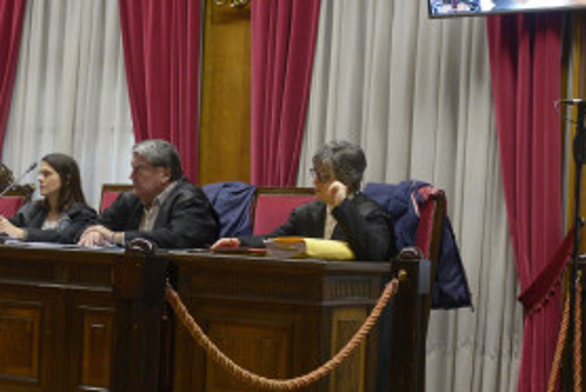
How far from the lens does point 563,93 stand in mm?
5915

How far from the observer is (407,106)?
21.1ft

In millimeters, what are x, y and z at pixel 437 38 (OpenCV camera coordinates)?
(694, -756, 6346)

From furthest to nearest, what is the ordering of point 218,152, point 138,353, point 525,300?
point 218,152, point 525,300, point 138,353

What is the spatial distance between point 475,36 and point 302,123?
103 cm

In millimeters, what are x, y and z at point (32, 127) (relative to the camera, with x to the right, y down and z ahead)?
(-1530, -404, 7999)

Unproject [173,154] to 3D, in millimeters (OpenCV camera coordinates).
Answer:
(-515, -179, 5834)

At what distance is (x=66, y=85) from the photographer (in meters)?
7.83

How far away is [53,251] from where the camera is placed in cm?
527

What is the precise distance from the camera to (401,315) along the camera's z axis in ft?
15.0

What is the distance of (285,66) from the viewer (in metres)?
6.80

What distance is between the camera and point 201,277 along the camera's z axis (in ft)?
16.4

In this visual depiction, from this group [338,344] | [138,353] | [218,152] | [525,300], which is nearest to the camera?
[138,353]

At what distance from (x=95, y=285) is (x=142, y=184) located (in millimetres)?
760

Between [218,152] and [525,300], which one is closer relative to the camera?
[525,300]

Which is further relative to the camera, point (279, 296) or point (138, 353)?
point (279, 296)

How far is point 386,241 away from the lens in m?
5.06

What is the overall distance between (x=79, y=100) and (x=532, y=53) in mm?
2938

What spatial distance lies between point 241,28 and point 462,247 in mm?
1827

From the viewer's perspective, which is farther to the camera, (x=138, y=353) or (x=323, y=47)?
(x=323, y=47)

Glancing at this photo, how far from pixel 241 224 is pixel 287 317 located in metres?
1.47

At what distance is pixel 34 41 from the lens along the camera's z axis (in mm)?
8035

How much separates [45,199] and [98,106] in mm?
1462
